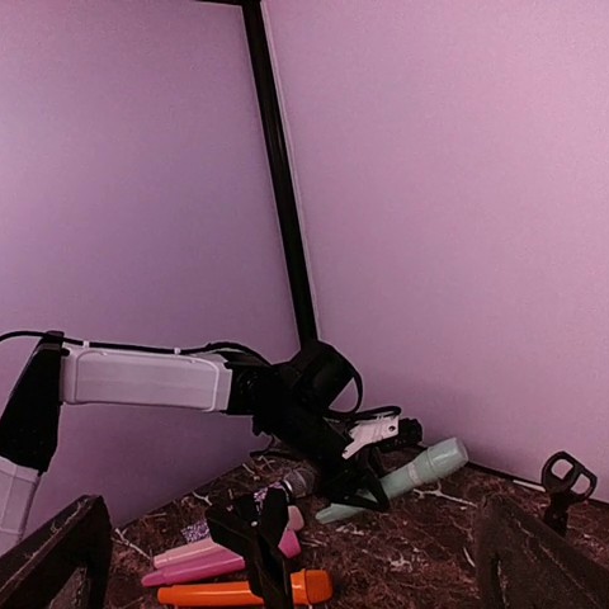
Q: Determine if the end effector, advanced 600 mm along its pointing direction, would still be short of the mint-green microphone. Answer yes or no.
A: No
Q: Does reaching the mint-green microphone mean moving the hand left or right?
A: Hmm, right.
